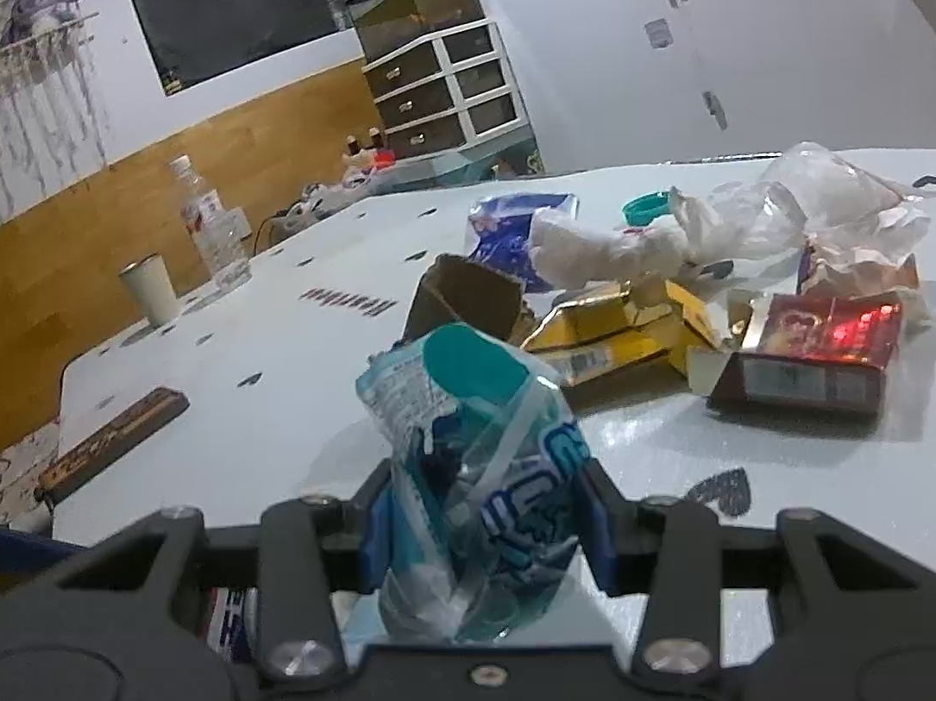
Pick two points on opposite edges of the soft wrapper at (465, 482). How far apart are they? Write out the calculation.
Real size: about 3.7 cm
Edge pixels: (386, 486), (575, 478)
Size in the image = sqrt((575 - 386)^2 + (486 - 478)^2) = 189 px
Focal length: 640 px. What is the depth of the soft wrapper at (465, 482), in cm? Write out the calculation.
Depth = focal length * real size / size in the image = 640 * 3.7 / 189 = 12.5 cm
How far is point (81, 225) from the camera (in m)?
1.444
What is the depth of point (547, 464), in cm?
12.2
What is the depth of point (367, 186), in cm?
160.8
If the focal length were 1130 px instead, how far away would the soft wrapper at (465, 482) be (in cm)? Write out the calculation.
Depth = focal length * real size / size in the image = 1130 * 3.7 / 189 = 22.1 cm
